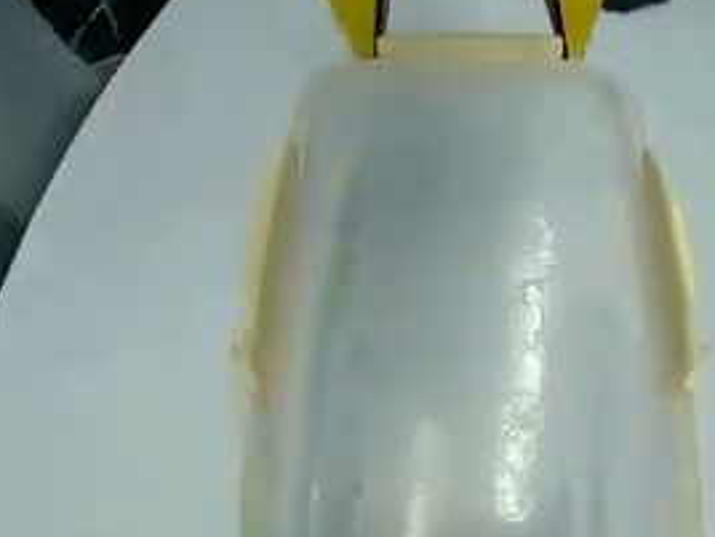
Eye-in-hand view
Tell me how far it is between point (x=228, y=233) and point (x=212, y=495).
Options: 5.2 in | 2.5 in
5.2 in
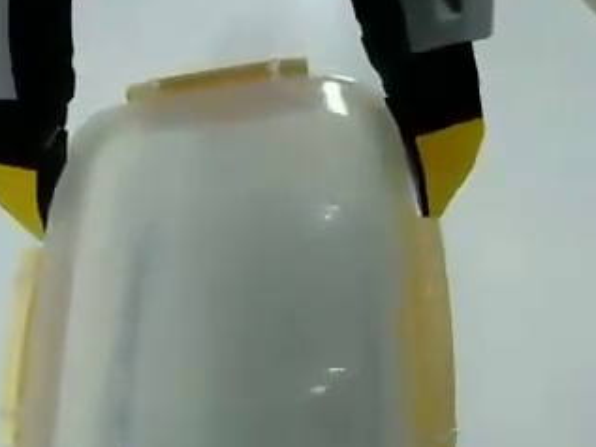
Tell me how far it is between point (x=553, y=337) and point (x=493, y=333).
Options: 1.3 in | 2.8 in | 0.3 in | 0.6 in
1.3 in
